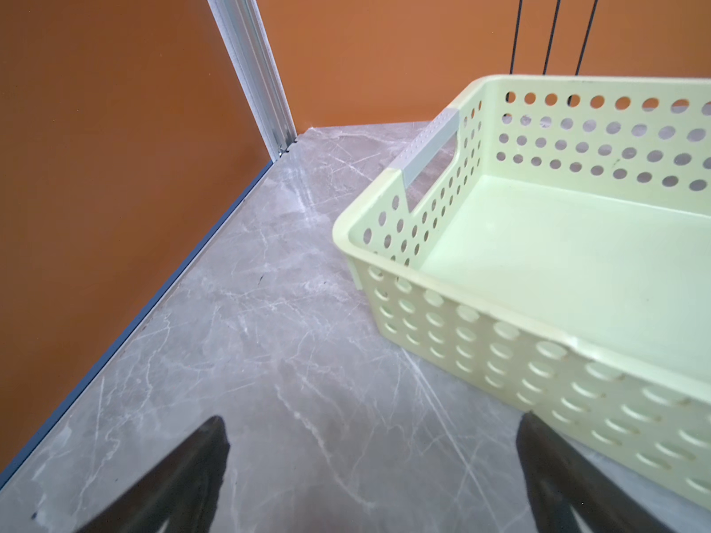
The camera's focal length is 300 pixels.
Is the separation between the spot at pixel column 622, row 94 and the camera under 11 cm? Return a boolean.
false
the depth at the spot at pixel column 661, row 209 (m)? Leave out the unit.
0.211
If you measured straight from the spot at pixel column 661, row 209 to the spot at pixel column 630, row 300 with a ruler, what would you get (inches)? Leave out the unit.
3.7
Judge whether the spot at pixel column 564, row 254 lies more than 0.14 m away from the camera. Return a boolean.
true
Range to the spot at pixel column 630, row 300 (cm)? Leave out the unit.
17.3
